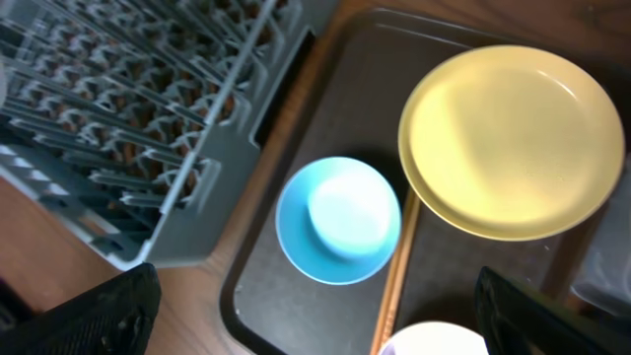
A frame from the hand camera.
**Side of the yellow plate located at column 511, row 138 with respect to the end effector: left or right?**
right

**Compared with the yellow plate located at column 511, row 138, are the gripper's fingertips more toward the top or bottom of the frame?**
bottom

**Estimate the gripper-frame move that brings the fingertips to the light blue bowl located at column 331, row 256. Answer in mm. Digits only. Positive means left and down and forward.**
(-19, 147, 200)

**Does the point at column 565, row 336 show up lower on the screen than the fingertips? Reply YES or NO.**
YES

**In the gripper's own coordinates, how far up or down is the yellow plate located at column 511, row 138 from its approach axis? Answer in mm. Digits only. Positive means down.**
24

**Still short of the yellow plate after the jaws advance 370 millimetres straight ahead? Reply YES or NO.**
NO

